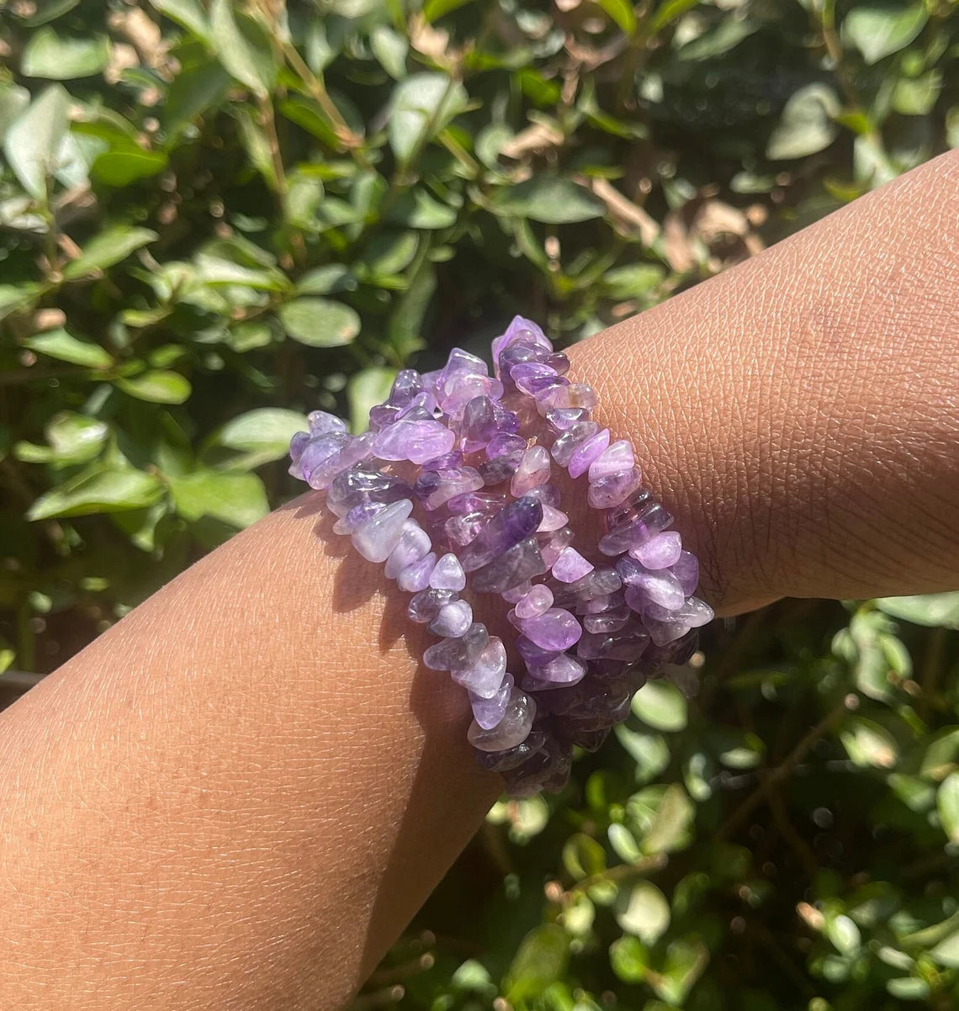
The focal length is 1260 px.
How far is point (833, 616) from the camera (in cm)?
28.9
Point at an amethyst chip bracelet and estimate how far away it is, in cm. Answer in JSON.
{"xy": [513, 547], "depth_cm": 20.5}
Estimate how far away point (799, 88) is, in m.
0.285
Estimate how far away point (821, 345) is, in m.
0.212
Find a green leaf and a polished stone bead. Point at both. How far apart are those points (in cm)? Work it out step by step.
Green leaf: pixel (98, 494), depth: about 23.2 cm
Polished stone bead: pixel (365, 489), depth: about 21.2 cm
Difference across the image: about 5.1 cm
Depth difference = 23.2 - 21.2 = 2.0 cm
Distance = sqrt(difference across the image^2 + depth difference^2) = sqrt(5.1^2 + 2.0^2) = 5.5 cm
